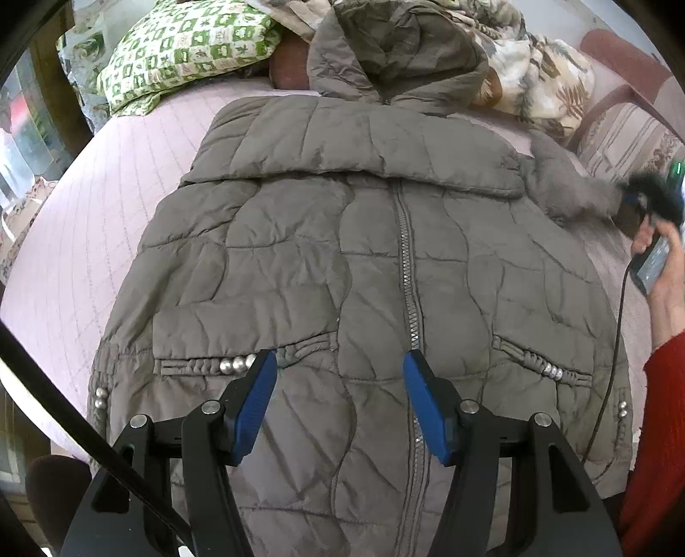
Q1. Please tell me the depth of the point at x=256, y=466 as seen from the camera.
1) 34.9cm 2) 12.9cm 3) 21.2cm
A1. 2

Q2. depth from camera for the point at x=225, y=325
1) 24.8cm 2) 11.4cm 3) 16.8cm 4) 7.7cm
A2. 3

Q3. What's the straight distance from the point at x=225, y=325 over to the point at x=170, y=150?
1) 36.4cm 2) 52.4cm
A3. 1

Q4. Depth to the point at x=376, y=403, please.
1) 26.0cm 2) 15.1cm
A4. 2

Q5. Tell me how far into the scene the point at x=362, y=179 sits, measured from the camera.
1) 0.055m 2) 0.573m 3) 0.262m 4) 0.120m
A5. 3

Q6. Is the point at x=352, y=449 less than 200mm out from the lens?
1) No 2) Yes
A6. 2

